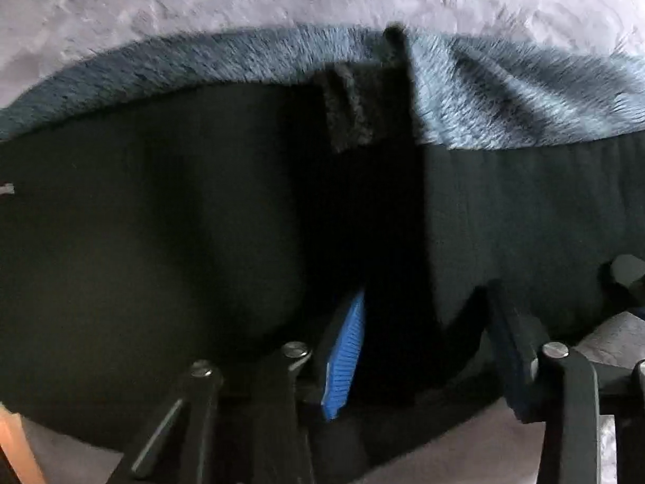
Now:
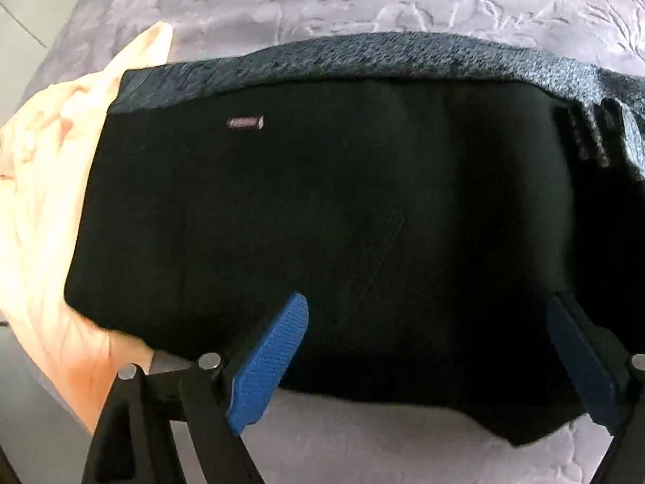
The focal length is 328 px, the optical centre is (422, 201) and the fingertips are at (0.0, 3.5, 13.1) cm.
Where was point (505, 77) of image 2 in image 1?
[194, 82]
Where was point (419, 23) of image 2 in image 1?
[152, 20]
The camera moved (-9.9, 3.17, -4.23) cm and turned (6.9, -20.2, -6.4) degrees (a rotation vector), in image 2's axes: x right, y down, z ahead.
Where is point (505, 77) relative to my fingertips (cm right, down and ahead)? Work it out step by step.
Match in image 1: (194, 82)
Lens distortion: too large to triangulate
Depth: about 16.4 cm
Right of the camera: about 4.5 cm
Down from the camera: about -6.7 cm
Offset = (right, down, depth) - fingertips = (4.5, -6.7, 16.4) - (0.0, 3.5, 13.1) = (4.5, -10.2, 3.3) cm
Between the fingers? no
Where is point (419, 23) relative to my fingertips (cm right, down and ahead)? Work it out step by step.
Match in image 1: (152, 20)
Lens distortion: too large to triangulate
Depth: about 23.3 cm
Right of the camera: about -0.3 cm
Down from the camera: about -14.2 cm
Offset = (right, down, depth) - fingertips = (-0.3, -14.2, 23.3) - (0.0, 3.5, 13.1) = (-0.3, -17.7, 10.2) cm
Between the fingers? no
